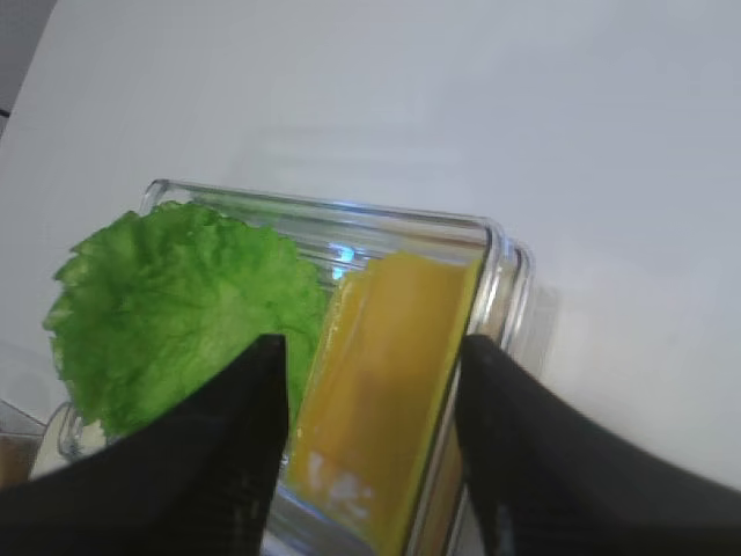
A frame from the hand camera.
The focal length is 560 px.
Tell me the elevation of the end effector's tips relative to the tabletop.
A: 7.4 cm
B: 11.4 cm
B
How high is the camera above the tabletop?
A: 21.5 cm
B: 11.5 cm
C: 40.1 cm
A
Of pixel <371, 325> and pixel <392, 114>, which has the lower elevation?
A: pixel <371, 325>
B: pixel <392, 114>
B
